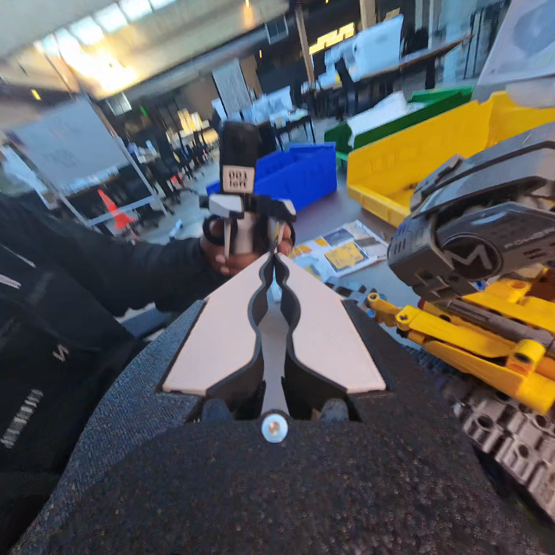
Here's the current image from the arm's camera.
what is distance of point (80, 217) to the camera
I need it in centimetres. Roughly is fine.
271
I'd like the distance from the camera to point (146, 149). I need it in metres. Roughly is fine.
4.24
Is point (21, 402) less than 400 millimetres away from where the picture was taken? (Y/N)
Y
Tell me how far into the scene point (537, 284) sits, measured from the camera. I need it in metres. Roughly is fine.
0.12
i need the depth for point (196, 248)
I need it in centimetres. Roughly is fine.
35
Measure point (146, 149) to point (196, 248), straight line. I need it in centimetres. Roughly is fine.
506
